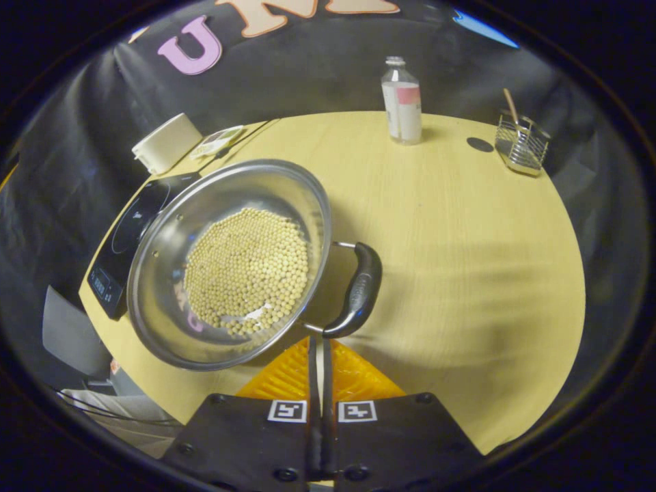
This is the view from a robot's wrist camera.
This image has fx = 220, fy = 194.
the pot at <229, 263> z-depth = 24.7 centimetres
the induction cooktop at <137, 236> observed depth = 27.1 centimetres
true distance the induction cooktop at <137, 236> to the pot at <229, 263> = 21.4 centimetres
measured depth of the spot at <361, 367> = 10.1 centimetres
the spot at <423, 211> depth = 26.6 centimetres
